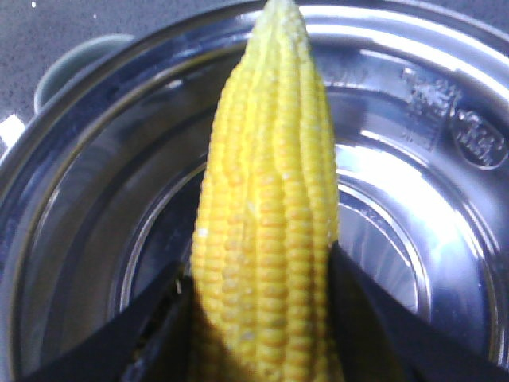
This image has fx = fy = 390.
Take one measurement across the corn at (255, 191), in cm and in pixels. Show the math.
True size ≈ 3.7 cm
Edge pixels: (202, 191), (336, 191)
Apparent size = 336 - 202 = 134 px
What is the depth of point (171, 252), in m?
0.22
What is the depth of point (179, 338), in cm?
7.5
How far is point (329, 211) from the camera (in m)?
0.10
